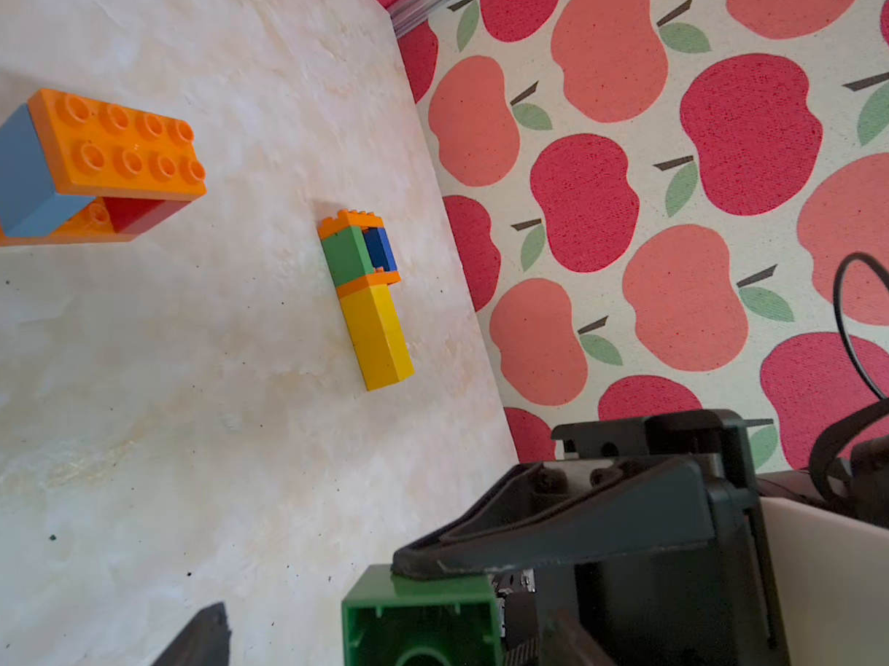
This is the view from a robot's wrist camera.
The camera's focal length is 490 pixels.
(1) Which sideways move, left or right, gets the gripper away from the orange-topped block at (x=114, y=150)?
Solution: Right
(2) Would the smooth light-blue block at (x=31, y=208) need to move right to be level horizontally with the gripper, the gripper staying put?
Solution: Yes
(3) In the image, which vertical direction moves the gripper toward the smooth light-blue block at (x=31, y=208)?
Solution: Up
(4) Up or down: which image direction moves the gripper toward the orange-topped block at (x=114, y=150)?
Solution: Up
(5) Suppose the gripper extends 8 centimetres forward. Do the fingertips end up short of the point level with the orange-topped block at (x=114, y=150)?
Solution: Yes
